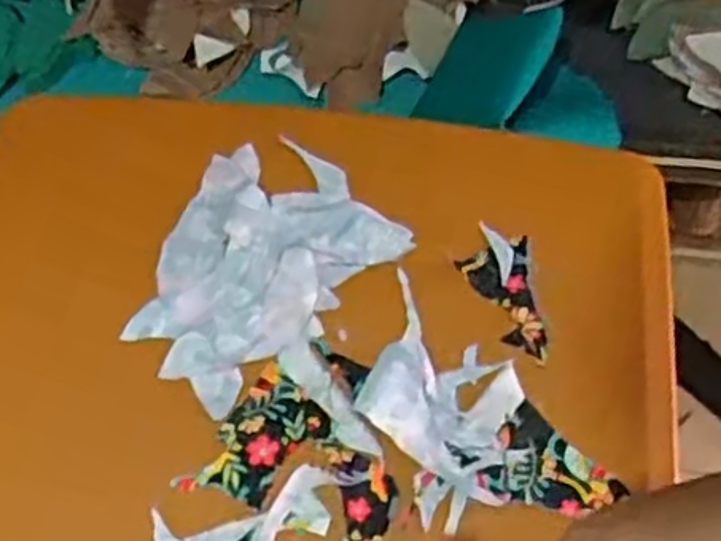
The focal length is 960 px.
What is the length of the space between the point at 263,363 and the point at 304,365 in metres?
0.026

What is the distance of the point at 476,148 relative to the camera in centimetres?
66.1

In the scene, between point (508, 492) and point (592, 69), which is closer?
point (508, 492)

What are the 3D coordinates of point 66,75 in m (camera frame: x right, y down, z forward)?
(-0.253, -0.168, 0.823)

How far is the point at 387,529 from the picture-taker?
1.762 ft

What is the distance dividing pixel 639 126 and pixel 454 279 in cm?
25.3

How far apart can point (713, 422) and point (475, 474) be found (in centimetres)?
76.8

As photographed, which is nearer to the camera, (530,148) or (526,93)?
(530,148)

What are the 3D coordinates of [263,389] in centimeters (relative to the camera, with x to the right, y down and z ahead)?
(-5.9, 7.2, 58.2)

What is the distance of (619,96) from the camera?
0.762 meters

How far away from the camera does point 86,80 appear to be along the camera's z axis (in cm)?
82.3

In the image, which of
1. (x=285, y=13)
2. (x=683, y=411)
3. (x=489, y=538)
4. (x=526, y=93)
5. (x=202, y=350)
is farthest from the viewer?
(x=683, y=411)

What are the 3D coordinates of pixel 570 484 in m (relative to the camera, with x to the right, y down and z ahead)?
(0.119, 0.121, 0.542)

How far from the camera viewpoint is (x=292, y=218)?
0.633m

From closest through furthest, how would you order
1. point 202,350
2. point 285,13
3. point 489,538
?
point 489,538 → point 202,350 → point 285,13

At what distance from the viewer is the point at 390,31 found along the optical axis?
2.605ft

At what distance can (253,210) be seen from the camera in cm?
63.1

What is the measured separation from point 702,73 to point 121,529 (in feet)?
1.826

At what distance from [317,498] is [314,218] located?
0.185 m

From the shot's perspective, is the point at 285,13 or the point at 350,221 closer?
the point at 350,221

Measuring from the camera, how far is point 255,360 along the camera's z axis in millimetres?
591

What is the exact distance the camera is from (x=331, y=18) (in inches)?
32.14

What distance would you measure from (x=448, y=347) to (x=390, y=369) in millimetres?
63
